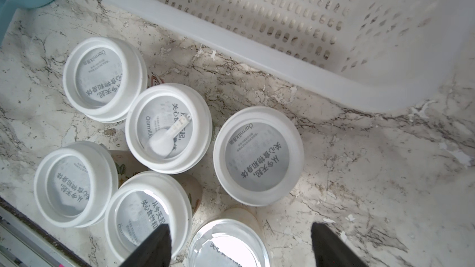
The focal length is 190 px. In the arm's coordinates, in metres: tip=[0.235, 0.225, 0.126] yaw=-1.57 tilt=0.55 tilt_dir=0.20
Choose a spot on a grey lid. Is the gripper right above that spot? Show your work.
Grey lid: at (228, 266)
Spot straight below the gripper: (245, 208)
Gap right in the image: about -0.015 m
Gap up in the image: about -0.050 m
Image right, in the arm's axes = (cos(yaw), sin(yaw)) = (cos(-1.57), sin(-1.57)) = (0.001, -1.000)
Image up, in the arm's axes = (-sin(yaw), cos(yaw)) = (1.000, 0.001)
Move = gap right * image right + gap up * image up = -0.015 * (0.001, -1.000) + (-0.050) * (1.000, 0.001) = (-0.050, 0.015) m
New position = tip + move = (0.235, 0.225) + (-0.050, 0.015) = (0.185, 0.240) m
Length of the move = sqrt((-0.050)^2 + 0.015^2) = 0.052 m
Lined up (within 0.02 m)? 0.052 >= 0.02, so no
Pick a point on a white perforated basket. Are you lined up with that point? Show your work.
White perforated basket: at (357, 30)
Spot straight below the gripper: (245, 208)
Gap right in the image: about 0.110 m
Gap up in the image: about 0.152 m
Image right, in the arm's axes = (cos(yaw), sin(yaw)) = (cos(-1.57), sin(-1.57)) = (0.001, -1.000)
Image up, in the arm's axes = (-sin(yaw), cos(yaw)) = (1.000, 0.001)
Move = gap right * image right + gap up * image up = 0.110 * (0.001, -1.000) + 0.152 * (1.000, 0.001) = (0.152, -0.110) m
New position = tip + move = (0.235, 0.225) + (0.152, -0.110) = (0.387, 0.115) m
Length of the move = sqrt(0.152^2 + (-0.110)^2) = 0.188 m
Lined up (within 0.02 m)? 0.188 >= 0.02, so no
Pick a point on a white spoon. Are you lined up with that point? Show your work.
White spoon: at (161, 141)
Spot straight below the gripper: (245, 208)
Gap right in the image: about -0.069 m
Gap up in the image: about 0.045 m
Image right, in the arm's axes = (cos(yaw), sin(yaw)) = (cos(-1.57), sin(-1.57)) = (0.001, -1.000)
Image up, in the arm's axes = (-sin(yaw), cos(yaw)) = (1.000, 0.001)
Move = gap right * image right + gap up * image up = -0.069 * (0.001, -1.000) + 0.045 * (1.000, 0.001) = (0.045, 0.069) m
New position = tip + move = (0.235, 0.225) + (0.045, 0.069) = (0.280, 0.294) m
Length of the move = sqrt(0.045^2 + 0.069^2) = 0.082 m
Lined up (within 0.02 m)? 0.082 >= 0.02, so no
